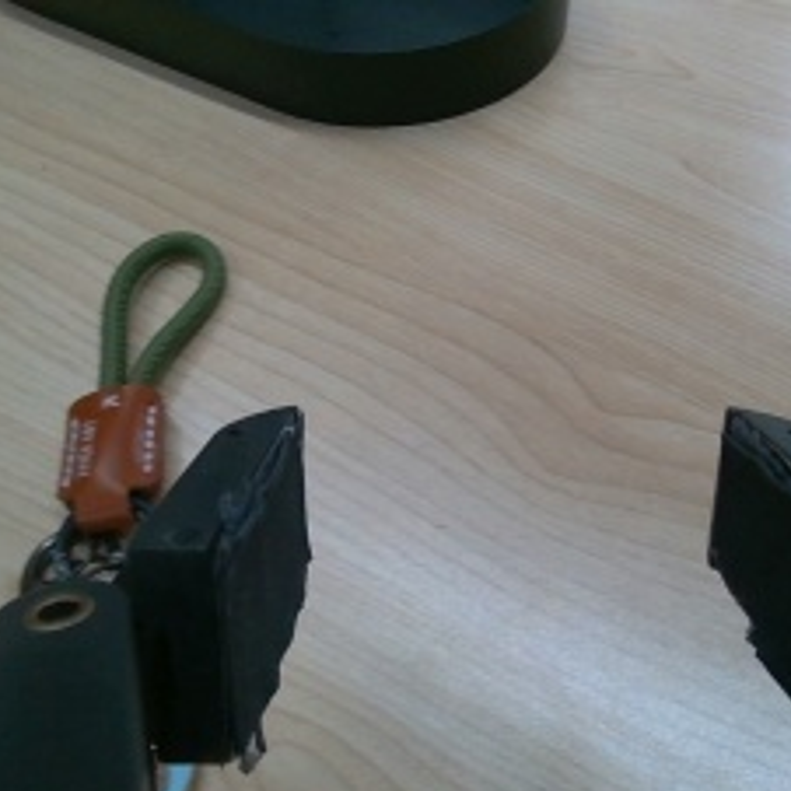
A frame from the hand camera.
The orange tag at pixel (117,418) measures 2.5 centimetres across.
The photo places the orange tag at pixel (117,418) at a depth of 19.9 centimetres.
